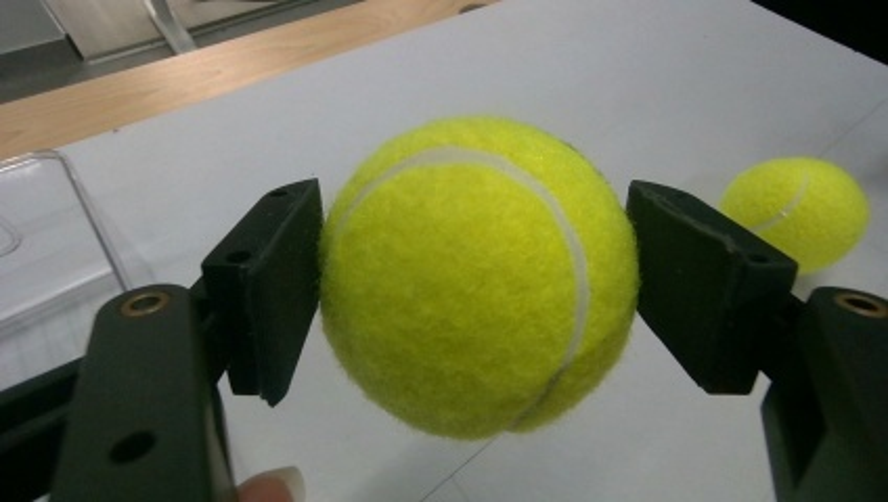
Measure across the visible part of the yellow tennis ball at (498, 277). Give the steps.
Real size ~ 6.5 cm
Opposite edges: (323, 277), (637, 277)
Apparent size = 637 - 323 = 314 px
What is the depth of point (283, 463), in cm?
18.7
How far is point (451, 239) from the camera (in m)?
0.08
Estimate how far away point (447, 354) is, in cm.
8.2
